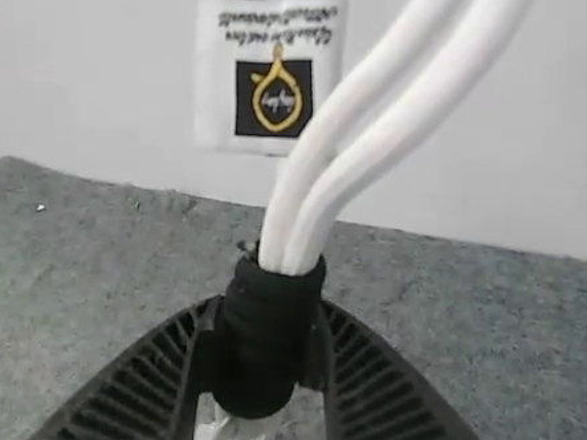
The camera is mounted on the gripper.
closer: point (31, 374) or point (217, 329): point (217, 329)
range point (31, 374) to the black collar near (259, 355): 40 centimetres
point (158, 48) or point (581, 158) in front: point (581, 158)
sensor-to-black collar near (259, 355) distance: 12 centimetres
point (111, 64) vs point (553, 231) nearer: point (553, 231)
